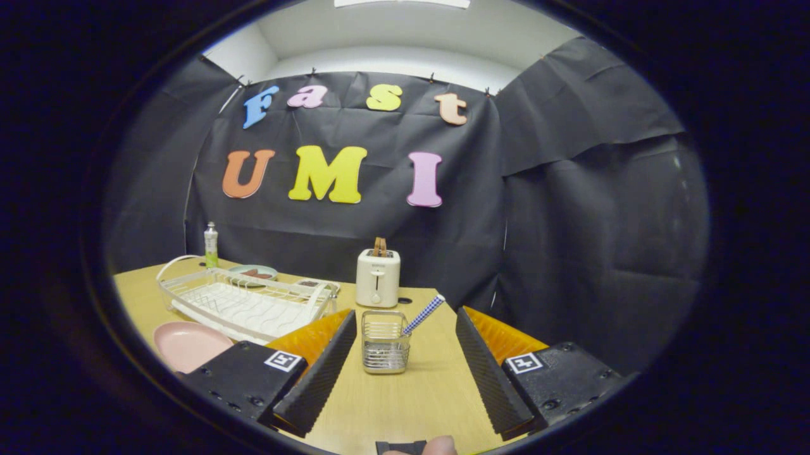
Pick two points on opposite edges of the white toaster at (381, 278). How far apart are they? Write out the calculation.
True span ≈ 11.7 cm
Edge pixels: (356, 276), (399, 280)
Apparent span = √((399 - 356)² + (280 - 276)²) = 43 px
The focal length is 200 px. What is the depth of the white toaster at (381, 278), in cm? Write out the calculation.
Depth = focal length · true span / apparent span = 200 · 11.7 / 43 = 54.4 cm
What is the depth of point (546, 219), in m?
0.681
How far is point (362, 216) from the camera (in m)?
0.878
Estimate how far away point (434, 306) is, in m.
0.252
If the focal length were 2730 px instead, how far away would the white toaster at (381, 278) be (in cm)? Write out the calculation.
Depth = focal length · true span / apparent span = 2730 · 11.7 / 43 = 742.8 cm
